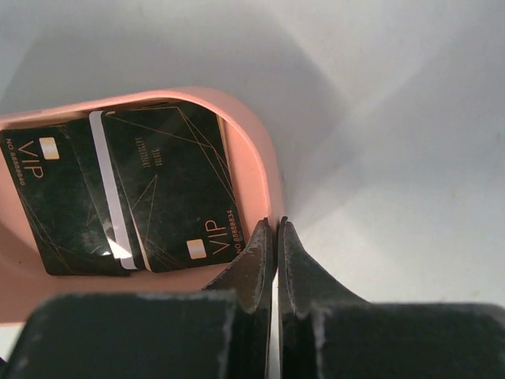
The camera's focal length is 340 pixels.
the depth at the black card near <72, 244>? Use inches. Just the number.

7.3

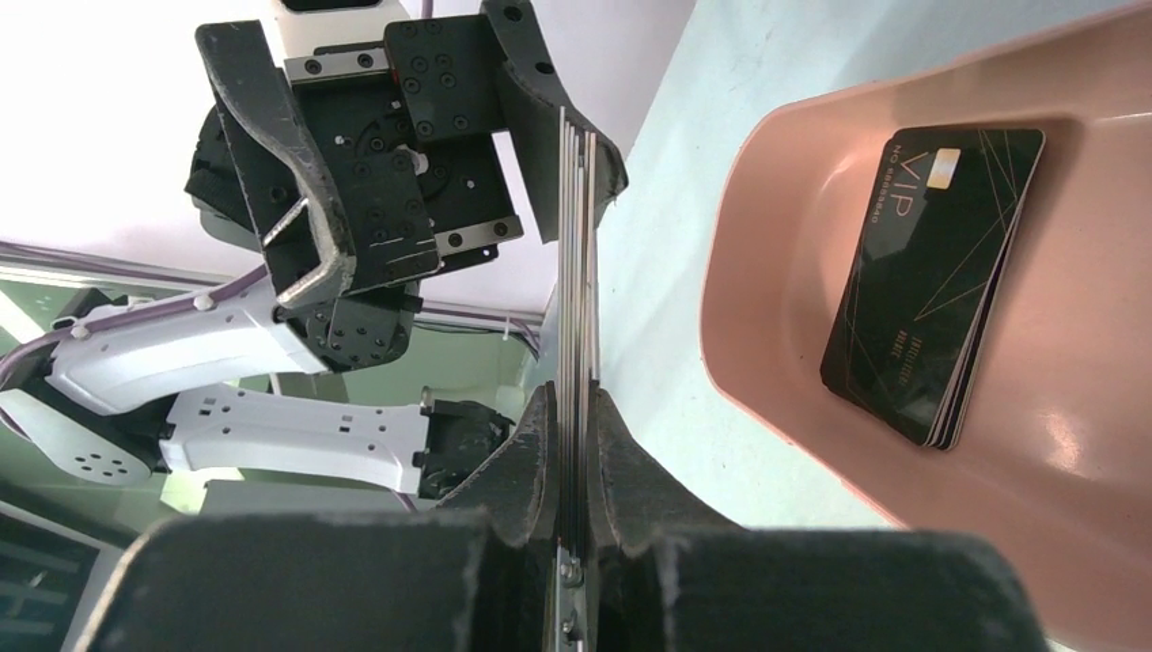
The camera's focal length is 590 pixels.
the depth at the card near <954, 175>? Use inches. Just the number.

6.3

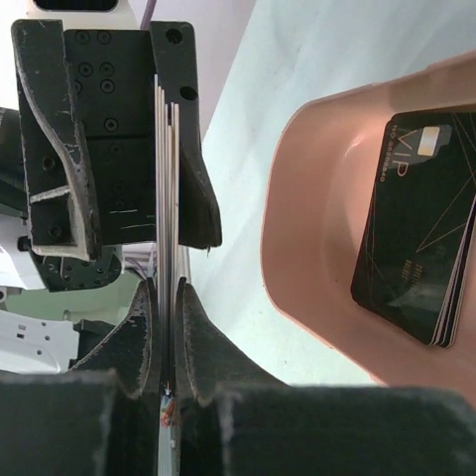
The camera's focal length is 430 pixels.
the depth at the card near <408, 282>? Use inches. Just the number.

6.7

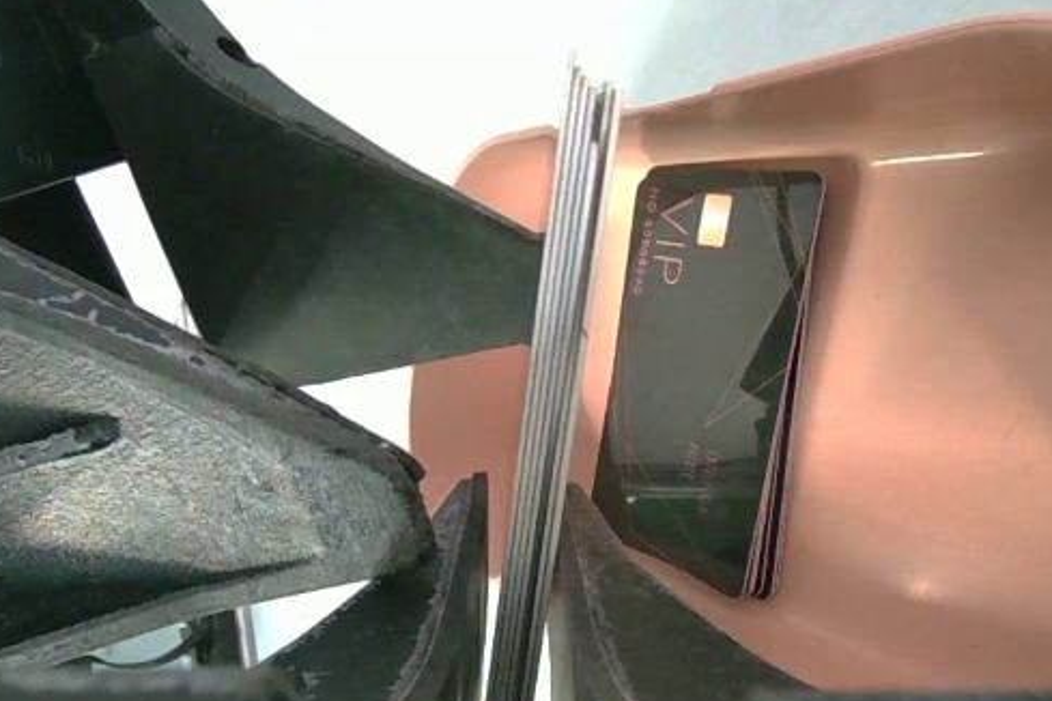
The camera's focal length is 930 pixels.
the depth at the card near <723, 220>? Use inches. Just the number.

7.6

